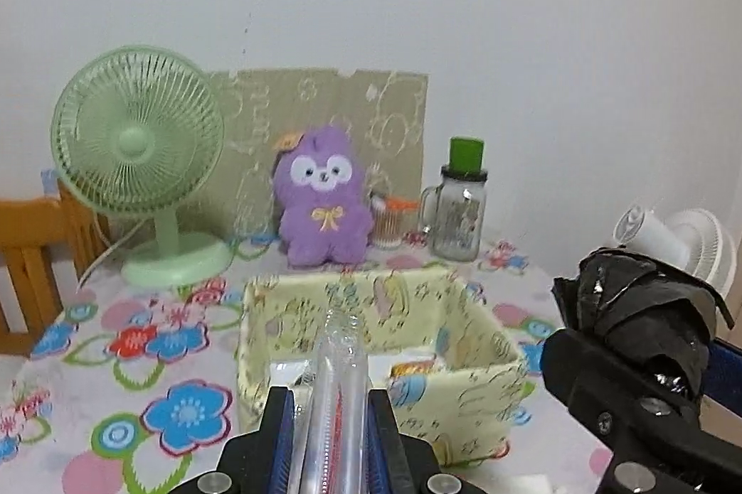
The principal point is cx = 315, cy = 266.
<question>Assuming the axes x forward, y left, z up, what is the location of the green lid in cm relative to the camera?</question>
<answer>(59.0, -20.7, 19.6)</answer>
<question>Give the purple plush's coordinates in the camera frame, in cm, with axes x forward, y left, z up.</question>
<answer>(62.3, 1.0, 15.4)</answer>
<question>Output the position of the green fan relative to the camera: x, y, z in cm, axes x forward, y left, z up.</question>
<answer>(43.7, 20.7, 18.1)</answer>
